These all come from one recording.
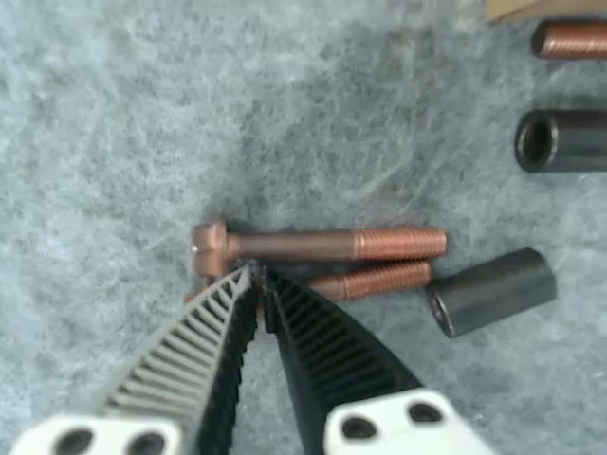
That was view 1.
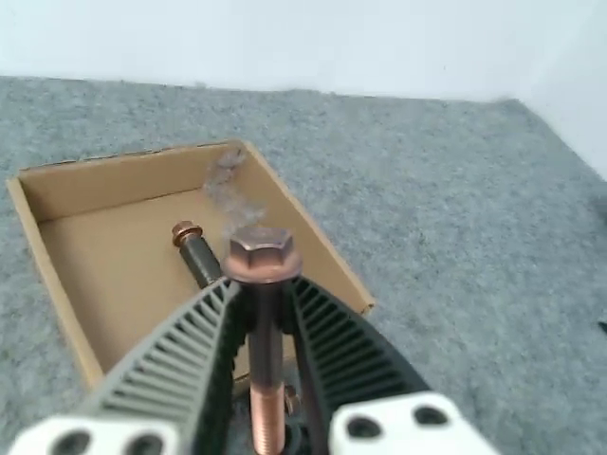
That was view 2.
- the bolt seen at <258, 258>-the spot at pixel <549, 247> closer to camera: the bolt seen at <258, 258>
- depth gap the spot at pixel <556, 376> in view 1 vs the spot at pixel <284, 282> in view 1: 4 centimeters
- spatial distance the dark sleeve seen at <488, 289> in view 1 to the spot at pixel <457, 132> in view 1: 5 centimeters
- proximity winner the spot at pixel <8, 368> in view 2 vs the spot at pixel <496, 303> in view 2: the spot at pixel <8, 368> in view 2
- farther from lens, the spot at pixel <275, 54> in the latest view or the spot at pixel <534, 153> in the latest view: the spot at pixel <534, 153> in the latest view
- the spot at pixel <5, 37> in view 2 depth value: 32 centimeters
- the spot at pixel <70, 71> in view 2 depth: 36 centimeters
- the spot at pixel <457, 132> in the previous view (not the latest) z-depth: 13 centimeters
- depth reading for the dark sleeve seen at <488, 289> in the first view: 13 centimeters
